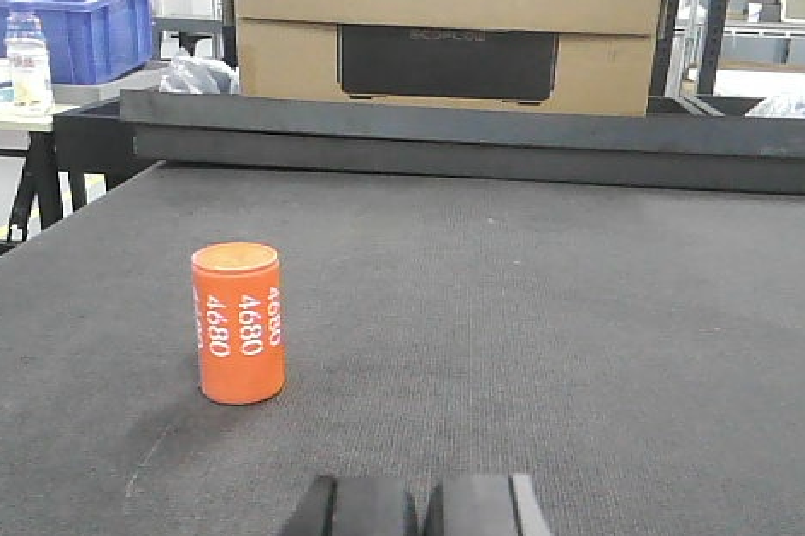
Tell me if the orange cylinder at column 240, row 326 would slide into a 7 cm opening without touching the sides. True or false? True
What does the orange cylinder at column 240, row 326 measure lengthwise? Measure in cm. Around 8.9 cm
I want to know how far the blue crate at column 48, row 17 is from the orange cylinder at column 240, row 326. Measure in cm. Around 127.8 cm
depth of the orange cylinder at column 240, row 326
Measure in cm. Around 44.7 cm
